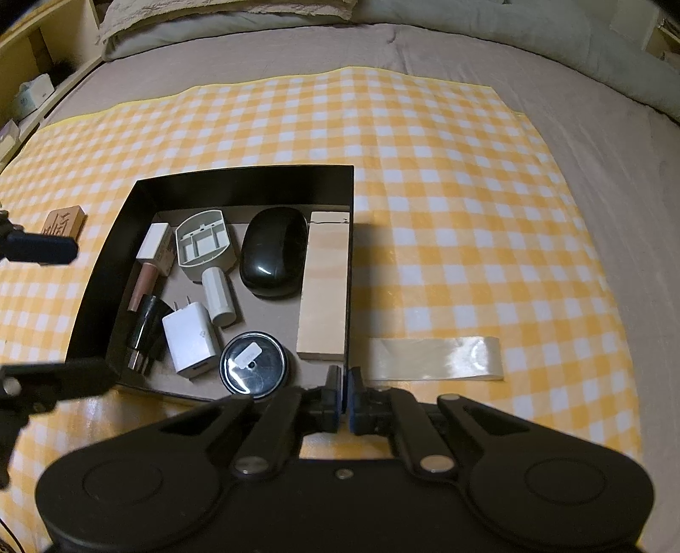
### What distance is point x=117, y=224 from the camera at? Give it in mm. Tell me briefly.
In camera coordinates, point x=117, y=224 has a depth of 209 mm.

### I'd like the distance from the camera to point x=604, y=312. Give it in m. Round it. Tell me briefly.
Seen from the camera, point x=604, y=312 lies at a depth of 0.24 m.

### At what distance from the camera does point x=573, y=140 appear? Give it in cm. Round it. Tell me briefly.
Relative to the camera, point x=573, y=140 sits at a depth of 38 cm.

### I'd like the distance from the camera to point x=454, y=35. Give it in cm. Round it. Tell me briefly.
The distance between the lens and point x=454, y=35 is 57 cm.

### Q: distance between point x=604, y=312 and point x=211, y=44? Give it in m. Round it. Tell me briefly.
From point x=604, y=312 to point x=211, y=44 it is 0.91 m.

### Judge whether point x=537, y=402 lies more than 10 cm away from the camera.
yes

